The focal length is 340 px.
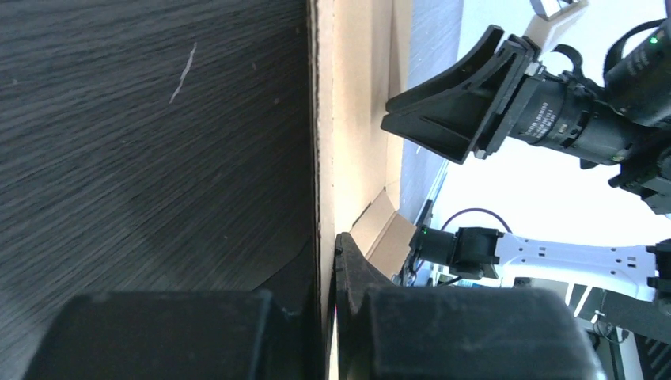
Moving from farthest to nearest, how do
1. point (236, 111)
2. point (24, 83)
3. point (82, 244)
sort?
point (236, 111), point (82, 244), point (24, 83)

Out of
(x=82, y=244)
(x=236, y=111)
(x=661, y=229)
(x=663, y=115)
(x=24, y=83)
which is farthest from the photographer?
(x=661, y=229)

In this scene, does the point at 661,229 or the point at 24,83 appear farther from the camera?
the point at 661,229

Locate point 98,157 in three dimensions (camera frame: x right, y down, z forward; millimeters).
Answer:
(-76, -11, 109)

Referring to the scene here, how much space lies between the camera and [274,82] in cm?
18.3

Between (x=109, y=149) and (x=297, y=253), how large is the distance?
0.498ft

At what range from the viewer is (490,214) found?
0.90m

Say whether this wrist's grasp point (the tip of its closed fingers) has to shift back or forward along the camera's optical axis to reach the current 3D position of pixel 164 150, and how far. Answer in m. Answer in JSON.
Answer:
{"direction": "back", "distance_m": 0.019}

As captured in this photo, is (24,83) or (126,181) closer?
(24,83)

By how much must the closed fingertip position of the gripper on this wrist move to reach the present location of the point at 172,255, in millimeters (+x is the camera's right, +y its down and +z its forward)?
(-66, 9, -5)

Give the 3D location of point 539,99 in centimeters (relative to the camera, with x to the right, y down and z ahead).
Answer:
(16.5, -7.5, 27.4)

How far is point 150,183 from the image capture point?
12.8 cm

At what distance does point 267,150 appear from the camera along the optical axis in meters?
0.19

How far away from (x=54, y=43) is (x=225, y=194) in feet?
0.28

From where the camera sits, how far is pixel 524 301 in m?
0.03

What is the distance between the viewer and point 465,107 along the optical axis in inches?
11.11

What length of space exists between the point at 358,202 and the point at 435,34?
1.035 ft

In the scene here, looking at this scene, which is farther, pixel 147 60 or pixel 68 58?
pixel 147 60

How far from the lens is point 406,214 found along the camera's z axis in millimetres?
557

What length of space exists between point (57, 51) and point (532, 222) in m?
0.96

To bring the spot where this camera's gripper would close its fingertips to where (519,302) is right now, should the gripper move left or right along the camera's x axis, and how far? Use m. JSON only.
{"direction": "right", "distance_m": 0.020}

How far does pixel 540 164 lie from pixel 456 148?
58.9cm

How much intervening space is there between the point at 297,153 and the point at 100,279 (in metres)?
0.13

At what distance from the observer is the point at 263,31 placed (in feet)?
0.55

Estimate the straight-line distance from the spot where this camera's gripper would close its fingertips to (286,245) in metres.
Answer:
0.09

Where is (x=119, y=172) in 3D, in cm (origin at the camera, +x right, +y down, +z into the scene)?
(-7.4, -0.7, 11.6)

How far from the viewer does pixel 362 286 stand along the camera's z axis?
0.267 ft
